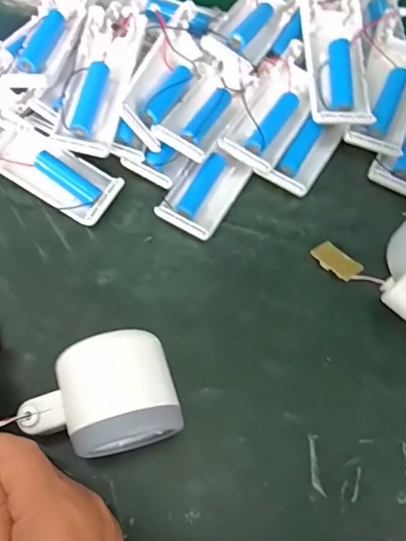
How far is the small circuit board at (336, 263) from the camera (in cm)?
32.1
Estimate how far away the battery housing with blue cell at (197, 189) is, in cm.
33.6
